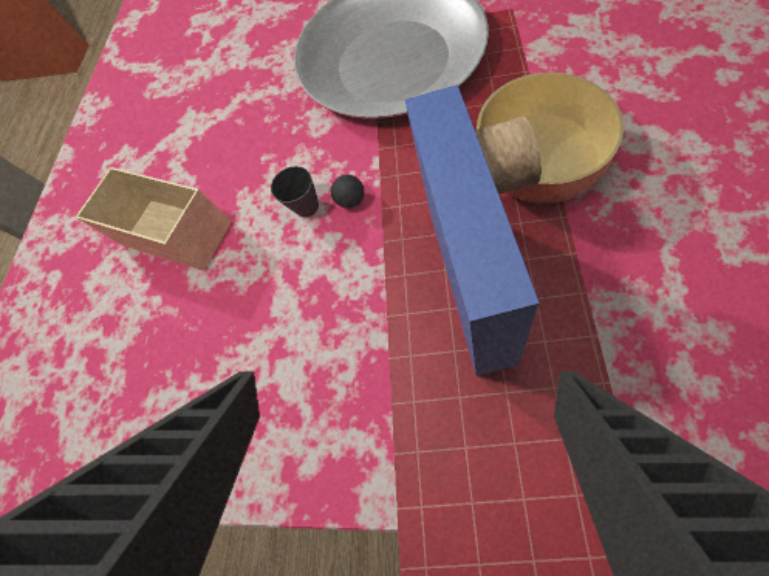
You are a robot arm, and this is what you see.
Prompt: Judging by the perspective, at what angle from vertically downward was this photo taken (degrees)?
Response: 24

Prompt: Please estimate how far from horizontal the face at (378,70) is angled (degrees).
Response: 0

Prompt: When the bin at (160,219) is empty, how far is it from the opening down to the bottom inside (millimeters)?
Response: 70

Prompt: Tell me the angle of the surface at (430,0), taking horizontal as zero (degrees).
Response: 29

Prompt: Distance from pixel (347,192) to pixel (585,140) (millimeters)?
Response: 283

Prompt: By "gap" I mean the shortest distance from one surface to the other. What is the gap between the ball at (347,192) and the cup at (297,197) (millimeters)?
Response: 18

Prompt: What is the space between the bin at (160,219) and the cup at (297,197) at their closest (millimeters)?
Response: 73

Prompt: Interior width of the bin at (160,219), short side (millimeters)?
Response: 66

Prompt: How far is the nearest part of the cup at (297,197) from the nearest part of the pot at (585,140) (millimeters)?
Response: 189

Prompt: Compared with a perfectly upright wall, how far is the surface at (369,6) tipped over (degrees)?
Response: 62

